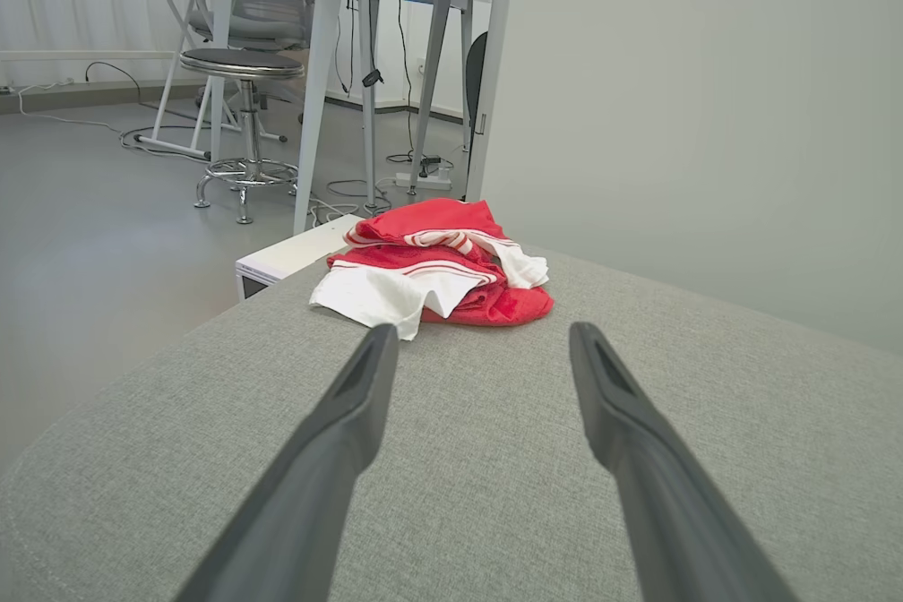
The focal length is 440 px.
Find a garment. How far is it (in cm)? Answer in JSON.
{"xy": [417, 274], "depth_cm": 37.8}
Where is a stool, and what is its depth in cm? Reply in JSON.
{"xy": [245, 65], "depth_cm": 115.8}
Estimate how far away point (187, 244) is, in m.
1.212
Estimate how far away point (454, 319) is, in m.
0.356
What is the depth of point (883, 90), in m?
0.509
